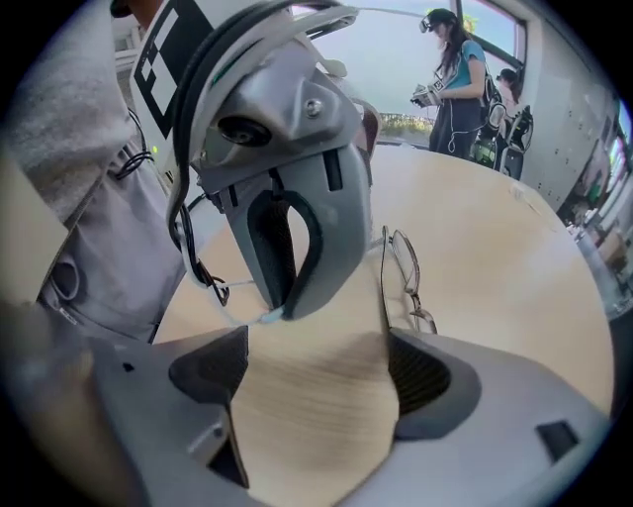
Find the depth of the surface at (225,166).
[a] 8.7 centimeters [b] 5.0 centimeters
[a] 8.7 centimeters
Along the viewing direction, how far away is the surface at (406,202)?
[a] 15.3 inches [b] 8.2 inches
[b] 8.2 inches
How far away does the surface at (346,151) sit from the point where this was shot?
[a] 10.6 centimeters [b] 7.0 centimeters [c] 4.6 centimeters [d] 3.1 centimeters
[b] 7.0 centimeters
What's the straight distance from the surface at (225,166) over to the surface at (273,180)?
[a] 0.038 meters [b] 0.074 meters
[a] 0.038 meters
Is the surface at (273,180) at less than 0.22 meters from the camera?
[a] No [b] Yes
[b] Yes
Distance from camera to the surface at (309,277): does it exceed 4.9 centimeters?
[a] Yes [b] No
[a] Yes
